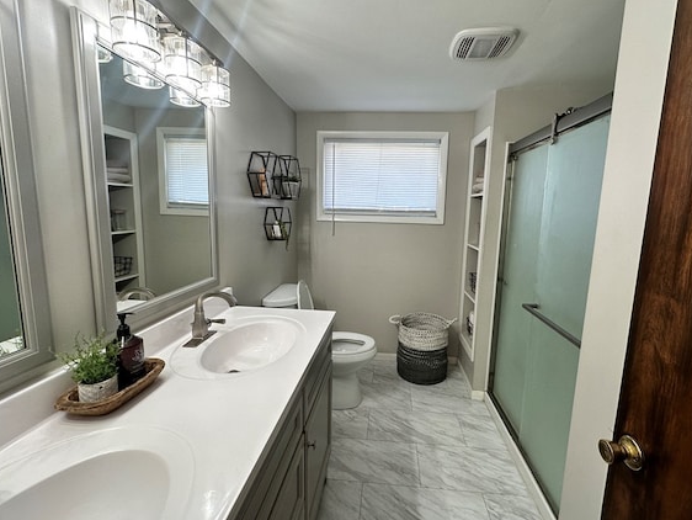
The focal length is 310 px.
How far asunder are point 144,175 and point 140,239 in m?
0.23

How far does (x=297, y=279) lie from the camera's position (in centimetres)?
291

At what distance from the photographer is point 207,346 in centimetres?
121

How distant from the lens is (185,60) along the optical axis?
1119 mm

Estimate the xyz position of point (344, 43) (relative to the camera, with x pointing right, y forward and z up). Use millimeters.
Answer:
(-1, 1534, 1085)

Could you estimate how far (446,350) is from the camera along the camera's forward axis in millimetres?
2596

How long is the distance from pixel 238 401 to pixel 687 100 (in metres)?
1.17

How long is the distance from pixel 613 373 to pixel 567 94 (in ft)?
6.22

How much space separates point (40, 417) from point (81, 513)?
11.2 inches

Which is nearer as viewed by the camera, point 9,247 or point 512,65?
point 9,247

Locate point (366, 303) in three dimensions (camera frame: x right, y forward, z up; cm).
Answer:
(21, 290, -40)

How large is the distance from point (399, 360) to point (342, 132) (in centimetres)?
204

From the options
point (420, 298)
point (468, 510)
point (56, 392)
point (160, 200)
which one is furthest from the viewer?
point (420, 298)

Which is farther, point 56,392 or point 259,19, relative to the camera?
point 259,19

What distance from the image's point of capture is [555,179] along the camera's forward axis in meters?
1.46

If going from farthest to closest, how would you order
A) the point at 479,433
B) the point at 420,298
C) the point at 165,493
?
1. the point at 420,298
2. the point at 479,433
3. the point at 165,493

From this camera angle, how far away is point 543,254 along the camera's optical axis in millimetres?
1550

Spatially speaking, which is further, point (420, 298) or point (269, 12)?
point (420, 298)

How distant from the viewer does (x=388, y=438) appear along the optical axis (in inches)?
77.2

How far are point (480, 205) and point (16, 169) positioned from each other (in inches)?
100

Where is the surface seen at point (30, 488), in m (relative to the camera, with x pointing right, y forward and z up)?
(-0.57, 0.61, -0.41)

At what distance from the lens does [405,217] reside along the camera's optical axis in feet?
8.98

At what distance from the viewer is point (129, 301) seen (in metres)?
1.08
